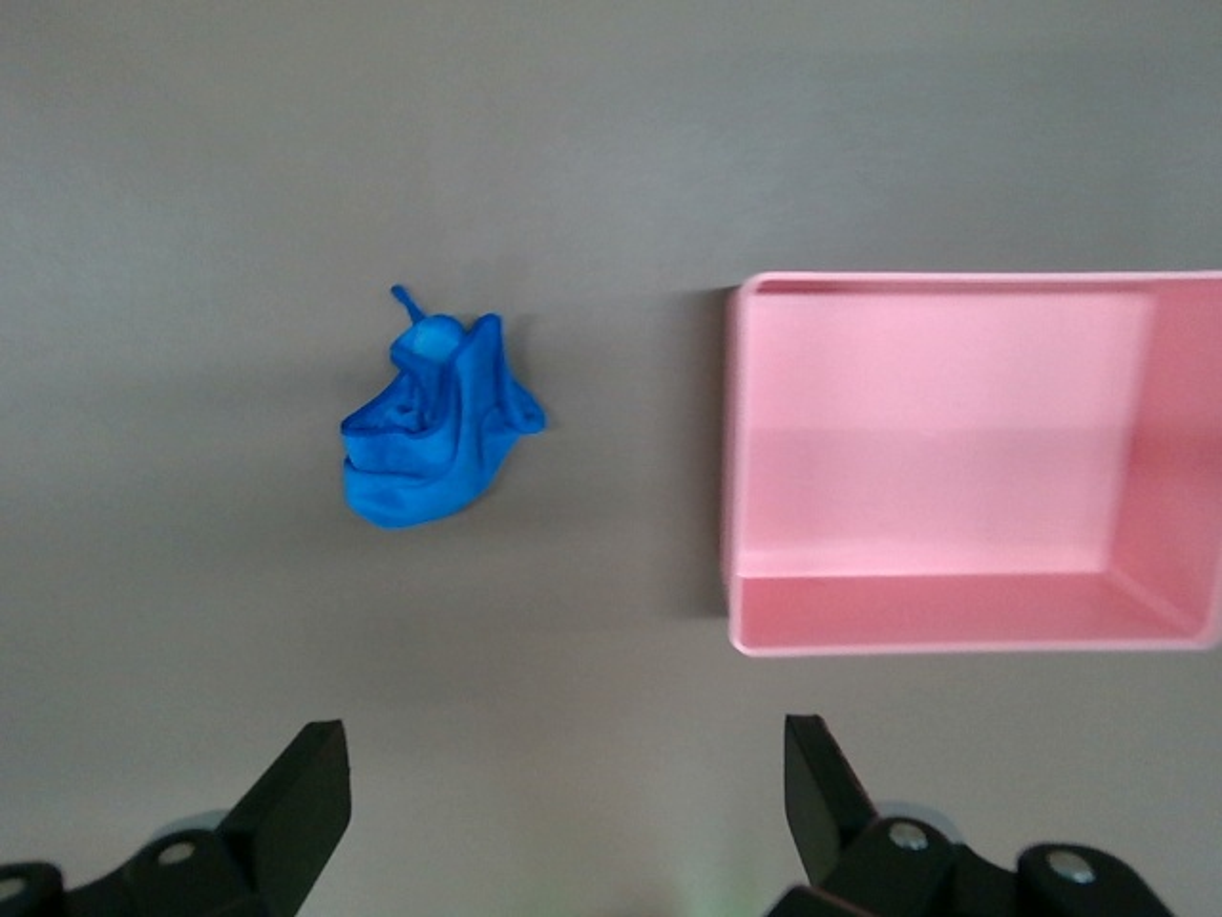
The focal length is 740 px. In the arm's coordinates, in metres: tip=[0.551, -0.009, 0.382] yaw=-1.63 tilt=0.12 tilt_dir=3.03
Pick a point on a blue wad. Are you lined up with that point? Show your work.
Blue wad: at (436, 444)
Going straight down, the gripper lands at: (598, 421)
Offset right in the image ≈ -0.109 m
Offset up in the image ≈ -0.008 m
Image right, in the arm's axes = (cos(yaw), sin(yaw)) = (cos(-1.63), sin(-1.63)) = (-0.059, -0.998)
Image up, in the arm's axes = (-sin(yaw), cos(yaw)) = (0.998, -0.059)
Move = offset right * image right + offset up * image up = -0.109 * (-0.059, -0.998) + (-0.008) * (0.998, -0.059) = (-0.002, 0.109) m
Goal = tip + move = (0.551, -0.009) + (-0.002, 0.109) = (0.549, 0.100) m
Length of the move = sqrt((-0.002)^2 + 0.109^2) = 0.109 m
Lined up (within 0.02 m)? 0.109 >= 0.02, so no
